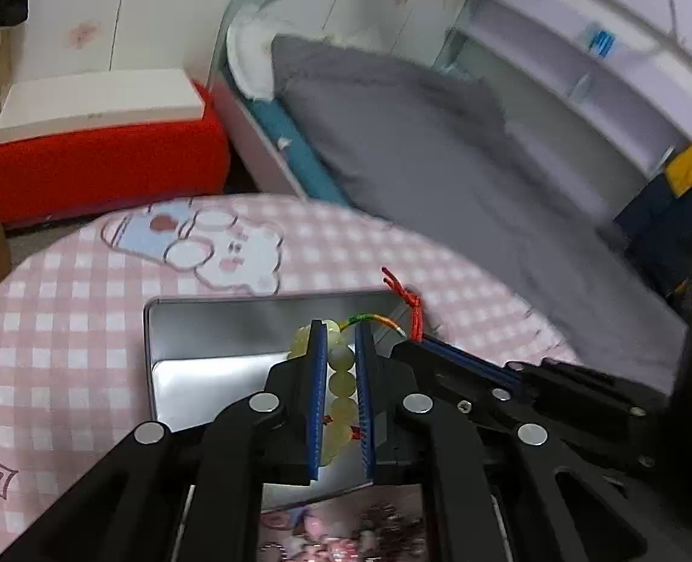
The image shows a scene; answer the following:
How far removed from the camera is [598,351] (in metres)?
0.68

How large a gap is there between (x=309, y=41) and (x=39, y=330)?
112.5 centimetres

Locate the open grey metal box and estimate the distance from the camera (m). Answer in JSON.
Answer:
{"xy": [206, 343], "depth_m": 0.183}

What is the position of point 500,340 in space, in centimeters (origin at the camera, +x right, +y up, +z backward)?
(13.4, -5.5, -30.5)

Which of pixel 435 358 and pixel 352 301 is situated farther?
pixel 352 301

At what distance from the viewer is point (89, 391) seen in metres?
0.16

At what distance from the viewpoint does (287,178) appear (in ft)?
2.83

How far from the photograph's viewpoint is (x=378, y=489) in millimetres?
190

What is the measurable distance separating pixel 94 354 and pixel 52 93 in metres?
1.05

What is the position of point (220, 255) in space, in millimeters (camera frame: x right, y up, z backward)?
(-87, 17, -247)

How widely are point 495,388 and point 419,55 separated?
1.82m

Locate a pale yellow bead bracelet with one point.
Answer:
(343,385)

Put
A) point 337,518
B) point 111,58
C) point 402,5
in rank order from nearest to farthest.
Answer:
point 337,518 → point 111,58 → point 402,5

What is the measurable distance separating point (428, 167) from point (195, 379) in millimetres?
837

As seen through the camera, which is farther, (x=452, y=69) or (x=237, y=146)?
(x=452, y=69)

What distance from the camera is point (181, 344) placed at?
0.578 feet

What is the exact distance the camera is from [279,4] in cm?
101.6

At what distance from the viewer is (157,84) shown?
91.5 cm

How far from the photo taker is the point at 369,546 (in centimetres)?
16.4
